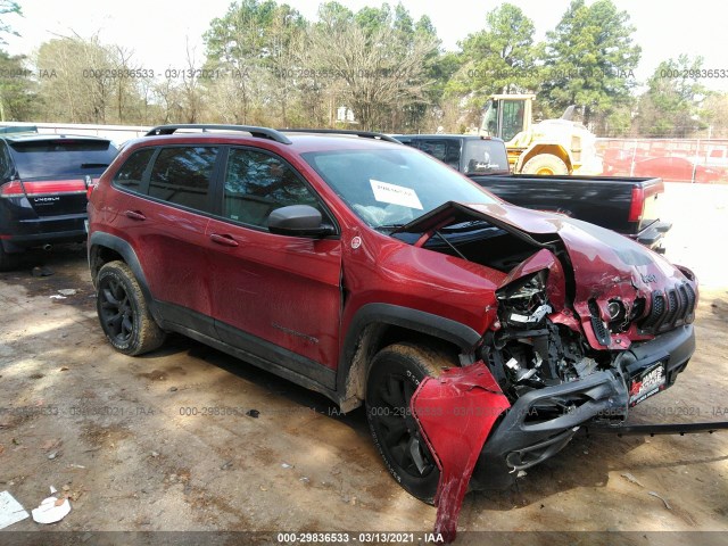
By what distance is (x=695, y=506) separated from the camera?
2867 mm

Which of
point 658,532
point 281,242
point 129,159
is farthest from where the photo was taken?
point 129,159

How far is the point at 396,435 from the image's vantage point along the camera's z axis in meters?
2.92

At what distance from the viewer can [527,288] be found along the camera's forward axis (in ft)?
8.25

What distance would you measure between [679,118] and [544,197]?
195ft

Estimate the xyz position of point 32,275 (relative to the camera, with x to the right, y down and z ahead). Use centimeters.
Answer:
(-458, 4, 747)

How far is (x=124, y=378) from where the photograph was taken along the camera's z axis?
14.2ft

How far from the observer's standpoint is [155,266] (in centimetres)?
421

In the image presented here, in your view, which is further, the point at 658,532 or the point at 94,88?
the point at 94,88

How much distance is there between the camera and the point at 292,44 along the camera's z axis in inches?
1361

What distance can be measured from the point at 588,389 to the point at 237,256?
2.23 meters

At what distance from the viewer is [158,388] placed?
414cm

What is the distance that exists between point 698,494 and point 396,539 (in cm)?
173

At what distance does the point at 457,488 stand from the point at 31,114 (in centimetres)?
4299

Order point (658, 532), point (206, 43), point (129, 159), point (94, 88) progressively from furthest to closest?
point (206, 43), point (94, 88), point (129, 159), point (658, 532)

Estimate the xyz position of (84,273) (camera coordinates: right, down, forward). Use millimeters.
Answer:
(-3950, 8, 7660)

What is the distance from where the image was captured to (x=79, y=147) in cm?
777

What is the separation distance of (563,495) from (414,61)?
117 ft

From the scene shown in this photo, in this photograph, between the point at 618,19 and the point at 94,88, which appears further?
the point at 618,19

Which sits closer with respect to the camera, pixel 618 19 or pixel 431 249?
pixel 431 249

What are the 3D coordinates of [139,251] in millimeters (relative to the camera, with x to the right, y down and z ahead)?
(-1804, -169, 4348)

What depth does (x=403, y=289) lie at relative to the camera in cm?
272

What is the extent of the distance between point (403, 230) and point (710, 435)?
256 centimetres
